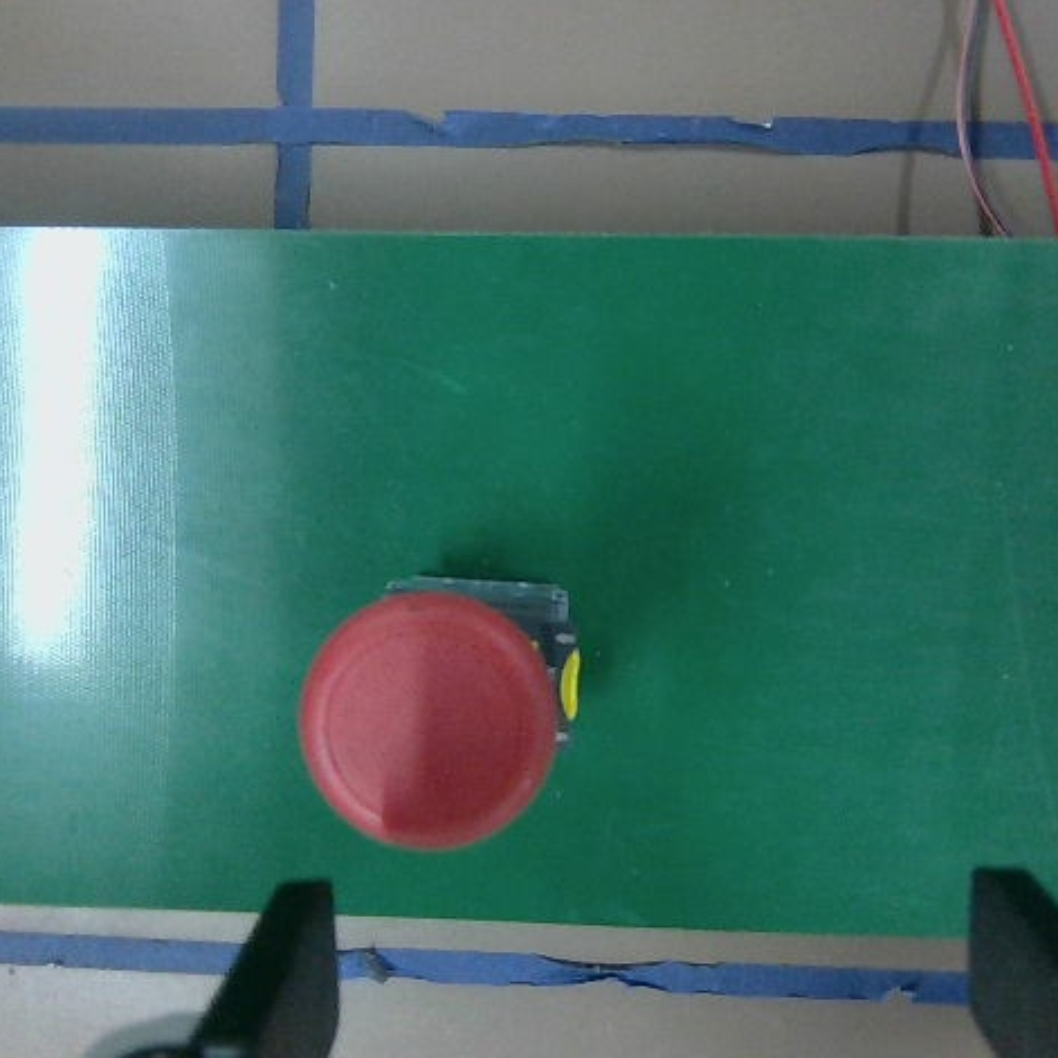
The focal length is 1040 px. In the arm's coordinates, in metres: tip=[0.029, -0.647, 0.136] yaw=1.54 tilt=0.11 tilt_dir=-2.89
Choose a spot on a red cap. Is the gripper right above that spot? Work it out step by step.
Red cap: pixel (425, 715)
Where the gripper would land: (634, 785)
Error right in the picture ≈ -0.032 m
Error up in the picture ≈ 0.029 m
Picture right, in the arm's axes = (cos(yaw), sin(yaw)) = (cos(1.54), sin(1.54)) = (0.031, 1.000)
Picture up, in the arm's axes = (-sin(yaw), cos(yaw)) = (-1.000, 0.031)
Move = error right × picture right + error up × picture up = -0.032 × (0.031, 1.000) + 0.029 × (-1.000, 0.031) = (-0.030, -0.031) m
Target = tip + move = (0.029, -0.647) + (-0.030, -0.031) = (-0.001, -0.678) m
Length of the move = √((-0.030)² + (-0.031)²) = 0.043 m
Lined up (within 0.02 m)? 0.043 ≥ 0.02, so no
